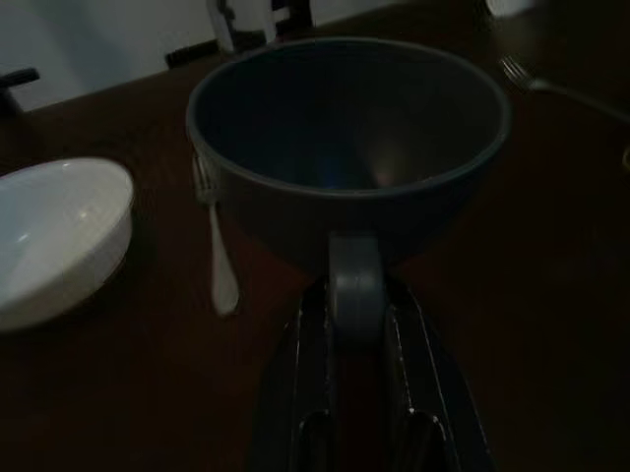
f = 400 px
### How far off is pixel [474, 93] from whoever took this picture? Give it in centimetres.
12.7 centimetres

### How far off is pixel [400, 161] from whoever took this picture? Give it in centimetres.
16.7 centimetres

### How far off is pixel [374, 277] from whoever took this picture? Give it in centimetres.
8.5 centimetres

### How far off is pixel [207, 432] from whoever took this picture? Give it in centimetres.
17.3 centimetres

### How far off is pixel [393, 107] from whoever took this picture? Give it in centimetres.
16.1 centimetres

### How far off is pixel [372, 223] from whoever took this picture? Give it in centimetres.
9.5 centimetres

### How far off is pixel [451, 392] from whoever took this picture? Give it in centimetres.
6.9 centimetres

